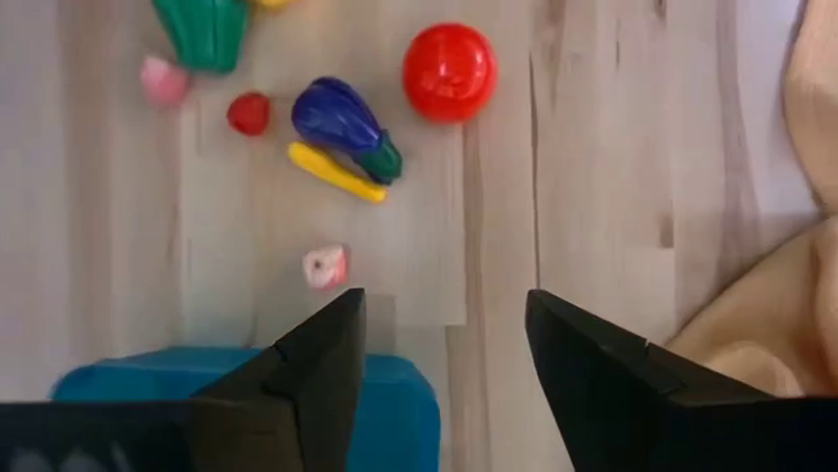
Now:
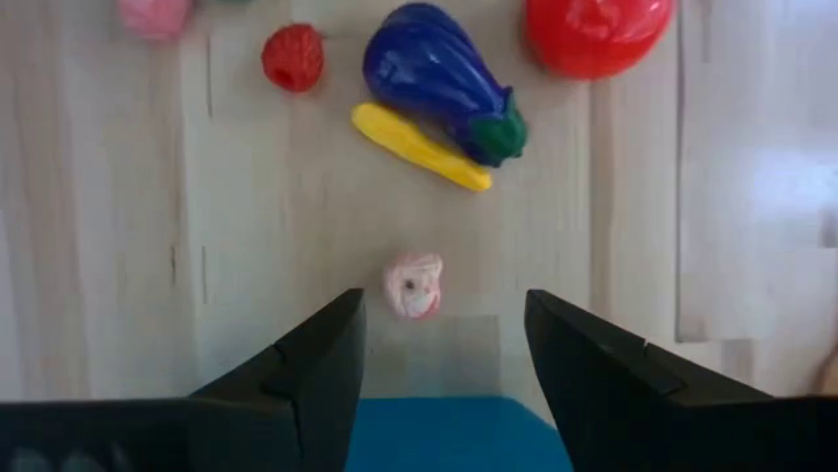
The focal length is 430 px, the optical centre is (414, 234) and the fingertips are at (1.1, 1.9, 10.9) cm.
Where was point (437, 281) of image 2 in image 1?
[337, 262]
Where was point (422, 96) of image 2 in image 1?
[329, 136]
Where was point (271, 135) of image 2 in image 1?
[236, 165]
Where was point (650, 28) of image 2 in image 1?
[482, 90]
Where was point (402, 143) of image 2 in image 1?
[319, 168]
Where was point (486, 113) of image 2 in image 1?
[369, 147]
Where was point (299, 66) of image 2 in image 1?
[250, 119]
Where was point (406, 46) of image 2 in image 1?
[317, 104]
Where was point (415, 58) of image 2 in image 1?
[323, 111]
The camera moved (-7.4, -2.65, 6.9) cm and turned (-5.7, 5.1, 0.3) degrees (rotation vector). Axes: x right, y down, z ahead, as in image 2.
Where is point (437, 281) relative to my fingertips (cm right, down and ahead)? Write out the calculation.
In image 1: (337, 262)
Lens distortion: small
With the camera's turn undone = (337, 262) rotated by (5.7, -5.1, -0.3) degrees = (297, 220)
Disparity in x = 297 - 437 = -140 px
Pixels from centre = 297 - 414 = -117 px
Depth = (focal length · move right - pixels from centre · move ahead) / disparity = (430 · (-7.4) - (-117) · 6.9) / (-140) = (-3182 - (-807.3)) / (-140) = -2374.7 / (-140) = 17.0 cm
Right of the camera = (x - centre x) · depth / focal length = (437 - 414) · 17.0 / 430 = 0.9 cm
Down from the camera = (y - centre y) · depth / focal length = (281 - 234) · 17.0 / 430 = 1.9 cm
Offset = (right, down, depth) - fingertips = (0.9, 1.9, 17.0) - (1.1, 1.9, 10.9) = (-0.2, 0.0, 6.1) cm
Is that point where the fingertips would close? no
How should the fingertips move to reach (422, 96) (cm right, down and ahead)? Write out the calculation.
In image 1: (329, 136)
Lens distortion: small
With the camera's turn undone = (329, 136) rotated by (5.7, -5.1, -0.3) degrees = (285, 88)
Disparity in x = 285 - 422 = -137 px
Pixels from centre = 285 - 414 = -129 px
Depth = (focal length · move right - pixels from centre · move ahead) / disparity = (430 · (-7.4) - (-129) · 6.9) / (-137) = (-3182 - (-890.1)) / (-137) = -2291.9 / (-137) = 16.7 cm
Right of the camera = (x - centre x) · depth / focal length = (422 - 414) · 16.7 / 430 = 0.3 cm
Down from the camera = (y - centre y) · depth / focal length = (96 - 234) · 16.7 / 430 = -5.4 cm
Offset = (right, down, depth) - fingertips = (0.3, -5.4, 16.7) - (1.1, 1.9, 10.9) = (-0.8, -7.3, 5.8) cm
Is that point where the fingertips would close? no
